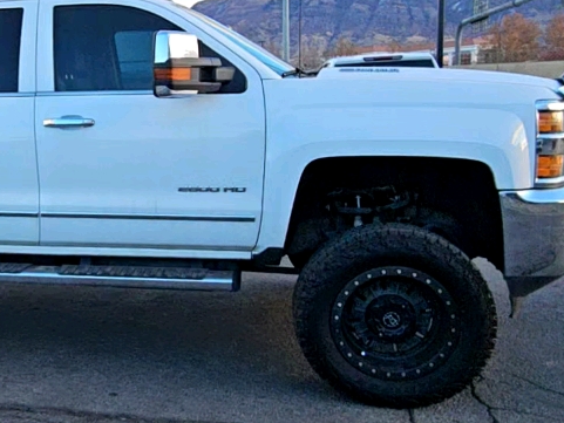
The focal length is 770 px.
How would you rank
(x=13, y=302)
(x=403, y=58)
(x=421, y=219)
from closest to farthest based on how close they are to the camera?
1. (x=421, y=219)
2. (x=13, y=302)
3. (x=403, y=58)

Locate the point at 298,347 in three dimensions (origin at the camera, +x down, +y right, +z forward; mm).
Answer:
(810, 71, 4755)

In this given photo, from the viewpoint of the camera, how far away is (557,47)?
85.3 metres

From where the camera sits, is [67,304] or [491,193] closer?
[491,193]

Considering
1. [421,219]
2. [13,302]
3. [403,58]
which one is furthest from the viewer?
[403,58]

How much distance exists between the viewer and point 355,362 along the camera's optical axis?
12.7 ft

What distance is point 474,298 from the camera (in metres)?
3.82

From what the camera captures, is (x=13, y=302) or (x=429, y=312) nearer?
(x=429, y=312)

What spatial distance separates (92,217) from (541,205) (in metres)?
2.15

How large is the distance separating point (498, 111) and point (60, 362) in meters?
2.64

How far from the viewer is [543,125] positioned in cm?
396

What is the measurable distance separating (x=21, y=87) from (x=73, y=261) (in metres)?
1.02

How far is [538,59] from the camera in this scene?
66.9 metres

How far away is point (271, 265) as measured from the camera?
13.8ft

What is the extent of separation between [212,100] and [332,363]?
4.63 ft

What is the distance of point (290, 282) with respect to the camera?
628 centimetres

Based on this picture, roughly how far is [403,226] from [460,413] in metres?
0.90

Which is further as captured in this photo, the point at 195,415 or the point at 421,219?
the point at 421,219

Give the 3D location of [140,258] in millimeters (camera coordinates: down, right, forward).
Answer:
(255, -766, 4101)

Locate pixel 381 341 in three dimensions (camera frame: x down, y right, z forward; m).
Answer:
(0.63, 0.45, 3.94)

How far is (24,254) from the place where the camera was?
4126 mm

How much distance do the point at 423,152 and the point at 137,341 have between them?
2.07m

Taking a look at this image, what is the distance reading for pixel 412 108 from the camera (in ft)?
12.7
